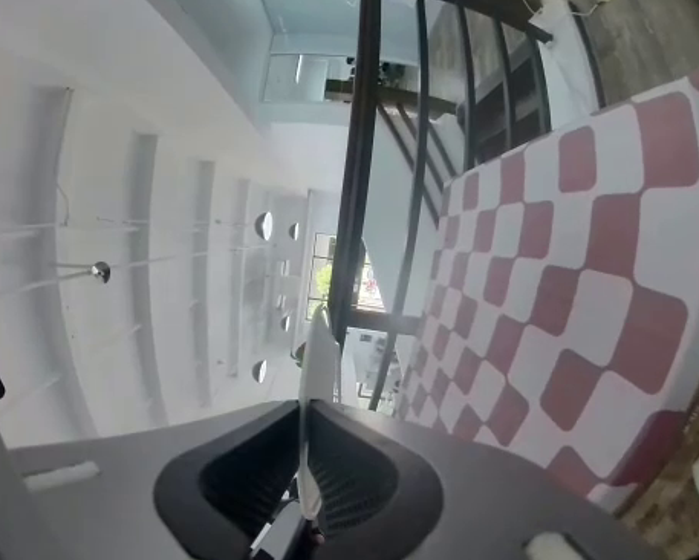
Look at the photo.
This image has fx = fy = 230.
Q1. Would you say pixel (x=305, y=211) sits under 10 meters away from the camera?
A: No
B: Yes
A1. B: Yes

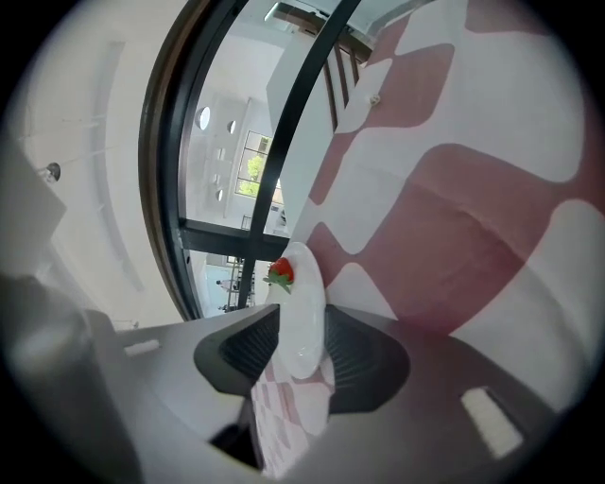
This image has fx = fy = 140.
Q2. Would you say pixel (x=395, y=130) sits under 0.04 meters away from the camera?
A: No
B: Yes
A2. A: No

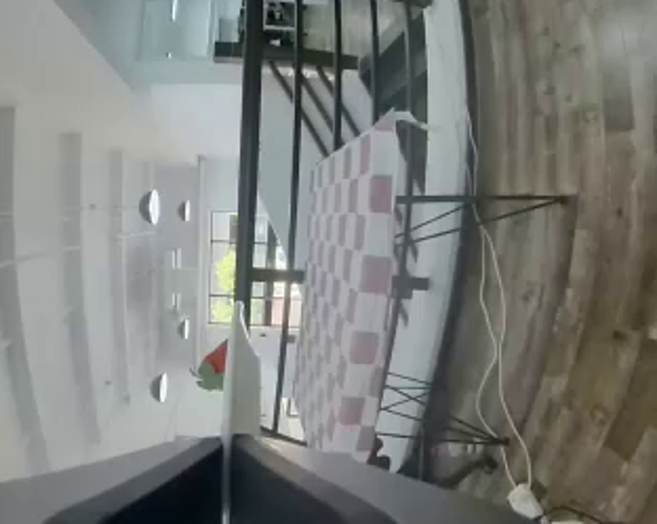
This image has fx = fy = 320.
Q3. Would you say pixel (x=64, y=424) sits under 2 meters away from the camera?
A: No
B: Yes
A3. A: No

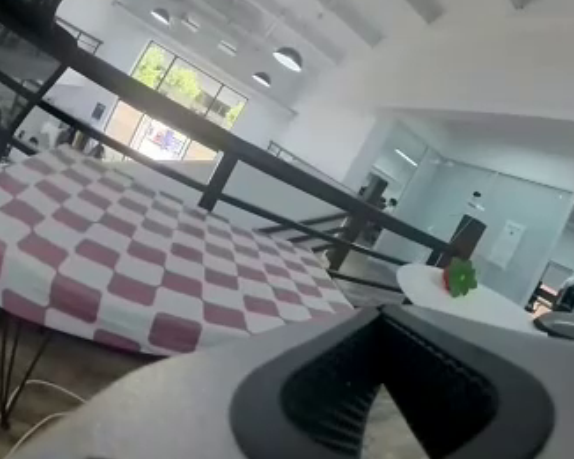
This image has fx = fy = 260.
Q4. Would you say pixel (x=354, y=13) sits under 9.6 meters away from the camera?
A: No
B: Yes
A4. B: Yes

